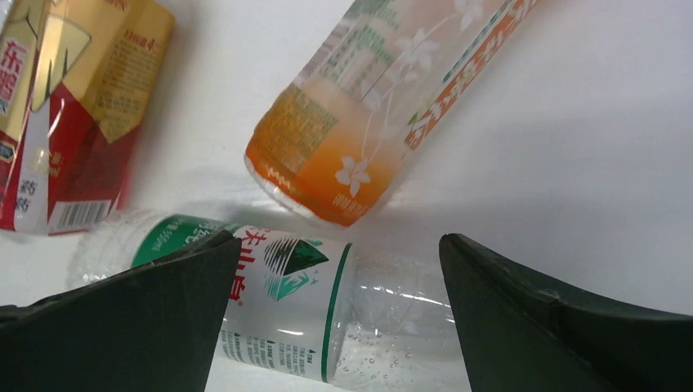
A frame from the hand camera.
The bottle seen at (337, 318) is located 3.3 cm from the end effector's fingertips.
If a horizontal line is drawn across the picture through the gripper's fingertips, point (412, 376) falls below it.
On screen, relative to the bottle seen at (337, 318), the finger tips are higher.
